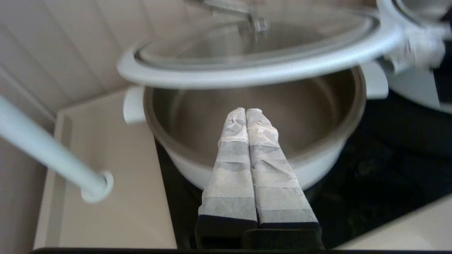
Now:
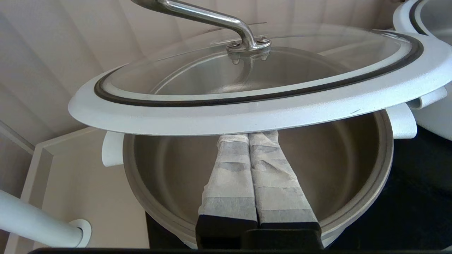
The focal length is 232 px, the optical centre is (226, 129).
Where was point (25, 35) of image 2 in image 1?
[52, 10]
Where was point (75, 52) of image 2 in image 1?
[94, 26]
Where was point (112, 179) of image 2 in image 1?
[128, 140]
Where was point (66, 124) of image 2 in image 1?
[85, 94]
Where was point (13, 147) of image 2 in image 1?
[40, 113]
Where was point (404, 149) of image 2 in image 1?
[384, 115]
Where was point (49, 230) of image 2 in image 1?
[82, 173]
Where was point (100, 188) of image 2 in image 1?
[119, 147]
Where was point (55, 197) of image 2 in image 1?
[79, 154]
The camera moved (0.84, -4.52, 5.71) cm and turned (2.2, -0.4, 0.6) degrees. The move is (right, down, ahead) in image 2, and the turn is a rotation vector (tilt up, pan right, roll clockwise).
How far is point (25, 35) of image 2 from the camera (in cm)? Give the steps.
Match in image 1: (52, 10)
Lens distortion: small
Corrected for the turn = (52, 10) rotated by (-2.2, 0.4, -0.6) degrees = (57, 23)
Shift in x = 57 - 25 = 32 px
Pixels from centre = 57 - 226 = -169 px
Depth = (focal length * move right - pixels from centre * move ahead) / shift = (232 * 0.84 - (-169) * 5.71) / 32 = (194.88 - (-964.99)) / 32 = 1159.87 / 32 = 36.2 cm
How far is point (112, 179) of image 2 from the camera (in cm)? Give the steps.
Match in image 1: (128, 140)
Lens distortion: small
Corrected for the turn = (128, 140) rotated by (-2.2, 0.4, -0.6) degrees = (130, 150)
Shift in y = 150 - 179 = -29 px
Pixels from centre = 150 - 129 = 21 px
Depth = (focal length * move down - pixels from centre * move ahead) / shift = (232 * (-4.52) - 21 * 5.71) / (-29) = (-1048.64 - 119.91) / (-29) = -1168.55 / (-29) = 40.3 cm
